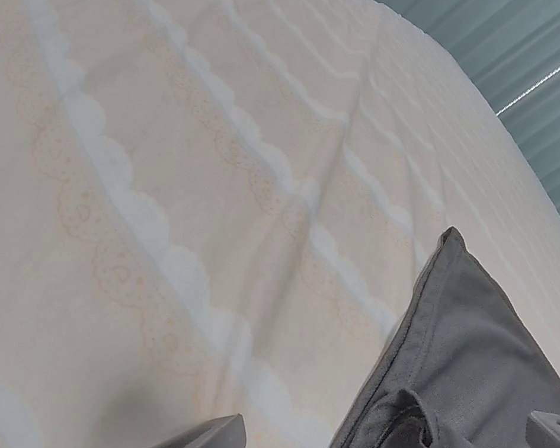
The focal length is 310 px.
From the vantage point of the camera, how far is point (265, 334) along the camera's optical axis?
12.1cm

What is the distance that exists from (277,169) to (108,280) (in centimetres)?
9.9

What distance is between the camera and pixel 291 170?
17.6cm

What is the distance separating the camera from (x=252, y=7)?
0.27 meters

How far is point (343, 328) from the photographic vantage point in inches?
5.58

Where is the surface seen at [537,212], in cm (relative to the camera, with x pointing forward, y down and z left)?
(56.6, -4.9, -60.0)

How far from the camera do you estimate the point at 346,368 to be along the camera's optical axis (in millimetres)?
131

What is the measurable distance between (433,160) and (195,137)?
0.26 m

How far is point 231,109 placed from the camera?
18.1 centimetres

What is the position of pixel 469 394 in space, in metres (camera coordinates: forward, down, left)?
(0.147, 0.107, -0.113)

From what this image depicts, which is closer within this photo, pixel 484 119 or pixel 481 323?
pixel 481 323

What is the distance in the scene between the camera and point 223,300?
0.396 ft

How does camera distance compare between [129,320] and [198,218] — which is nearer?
[129,320]

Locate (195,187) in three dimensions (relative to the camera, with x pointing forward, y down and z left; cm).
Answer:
(14.2, -1.6, 3.8)

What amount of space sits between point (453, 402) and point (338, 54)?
343mm

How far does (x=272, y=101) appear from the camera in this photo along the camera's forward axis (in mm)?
207

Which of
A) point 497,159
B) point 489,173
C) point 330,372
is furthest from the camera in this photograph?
point 497,159

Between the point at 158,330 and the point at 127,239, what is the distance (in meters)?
0.04

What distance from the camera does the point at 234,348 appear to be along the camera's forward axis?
0.11 metres

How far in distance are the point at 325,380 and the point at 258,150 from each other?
122mm

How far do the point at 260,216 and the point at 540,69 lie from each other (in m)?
1.68

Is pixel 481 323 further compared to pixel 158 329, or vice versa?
pixel 481 323

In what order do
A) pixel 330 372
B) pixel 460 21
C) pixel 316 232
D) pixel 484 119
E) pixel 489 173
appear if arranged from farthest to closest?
pixel 460 21 → pixel 484 119 → pixel 489 173 → pixel 316 232 → pixel 330 372
